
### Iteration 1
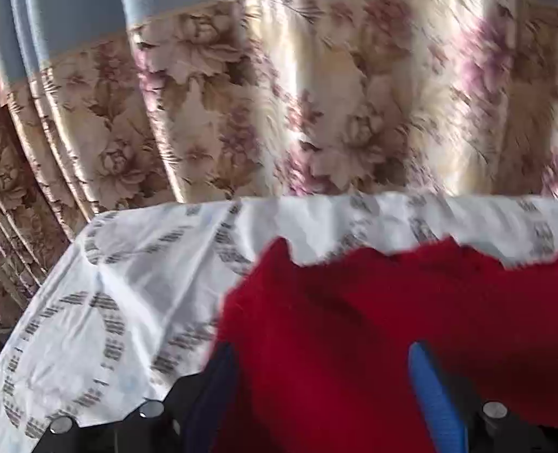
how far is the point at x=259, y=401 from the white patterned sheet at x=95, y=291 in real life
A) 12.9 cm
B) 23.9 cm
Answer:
B

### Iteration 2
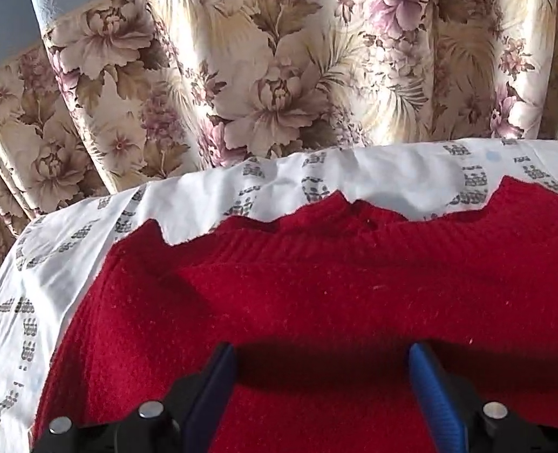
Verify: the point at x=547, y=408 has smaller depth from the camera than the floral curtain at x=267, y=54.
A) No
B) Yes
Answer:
B
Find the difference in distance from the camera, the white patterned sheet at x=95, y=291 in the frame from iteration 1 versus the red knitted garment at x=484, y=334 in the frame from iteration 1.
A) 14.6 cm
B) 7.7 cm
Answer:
A
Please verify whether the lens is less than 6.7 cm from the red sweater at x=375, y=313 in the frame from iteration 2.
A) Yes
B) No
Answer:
B
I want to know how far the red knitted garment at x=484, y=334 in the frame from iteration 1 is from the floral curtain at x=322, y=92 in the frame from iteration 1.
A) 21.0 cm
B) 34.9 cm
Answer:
B
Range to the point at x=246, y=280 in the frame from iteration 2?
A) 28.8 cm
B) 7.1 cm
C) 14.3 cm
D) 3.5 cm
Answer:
C
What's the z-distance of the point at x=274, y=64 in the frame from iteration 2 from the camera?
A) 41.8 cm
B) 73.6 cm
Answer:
A
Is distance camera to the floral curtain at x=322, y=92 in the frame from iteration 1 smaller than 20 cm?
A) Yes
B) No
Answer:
B
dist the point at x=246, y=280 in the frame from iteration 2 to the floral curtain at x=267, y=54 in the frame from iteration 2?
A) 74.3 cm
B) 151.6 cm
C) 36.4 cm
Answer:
C
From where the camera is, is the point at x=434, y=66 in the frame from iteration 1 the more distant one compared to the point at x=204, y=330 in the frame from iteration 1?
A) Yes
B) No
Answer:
A
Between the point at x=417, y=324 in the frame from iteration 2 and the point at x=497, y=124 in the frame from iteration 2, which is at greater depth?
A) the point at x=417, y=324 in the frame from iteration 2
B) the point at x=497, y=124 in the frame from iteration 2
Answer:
B
